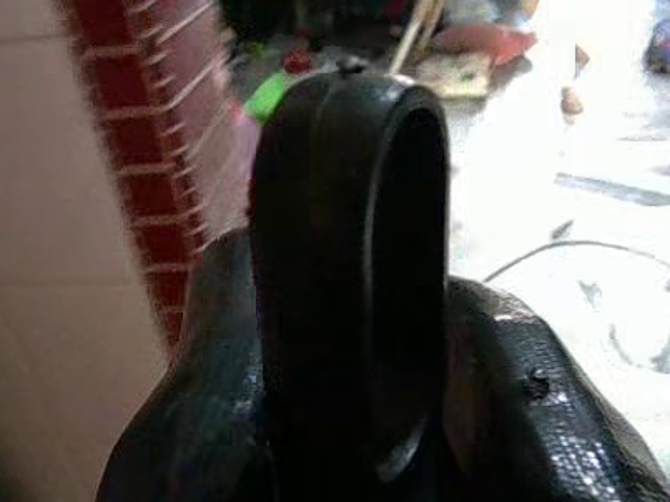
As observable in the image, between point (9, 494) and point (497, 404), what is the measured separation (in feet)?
2.934

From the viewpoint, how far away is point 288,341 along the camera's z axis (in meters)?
0.061

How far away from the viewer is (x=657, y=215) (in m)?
1.365

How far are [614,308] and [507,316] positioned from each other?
1.200 m

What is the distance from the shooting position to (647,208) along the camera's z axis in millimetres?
1392

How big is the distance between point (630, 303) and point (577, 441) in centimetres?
122.6

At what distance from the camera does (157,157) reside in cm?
48.9

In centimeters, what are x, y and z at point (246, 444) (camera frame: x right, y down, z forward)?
(-0.8, 1.7, 5.8)

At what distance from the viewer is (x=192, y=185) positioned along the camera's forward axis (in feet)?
1.637

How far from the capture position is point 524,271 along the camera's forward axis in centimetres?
128.6

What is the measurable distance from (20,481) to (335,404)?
2.943 feet

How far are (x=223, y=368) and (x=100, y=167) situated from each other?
0.510 meters

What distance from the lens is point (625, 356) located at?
3.551 ft

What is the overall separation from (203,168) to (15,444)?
1.638ft

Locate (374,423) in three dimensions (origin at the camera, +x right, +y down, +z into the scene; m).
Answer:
(0.004, 0.017, 0.064)

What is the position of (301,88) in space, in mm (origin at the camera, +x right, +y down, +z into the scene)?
(-3, -15, 63)

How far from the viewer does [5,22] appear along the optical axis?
1.555 ft

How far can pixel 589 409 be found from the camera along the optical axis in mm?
61
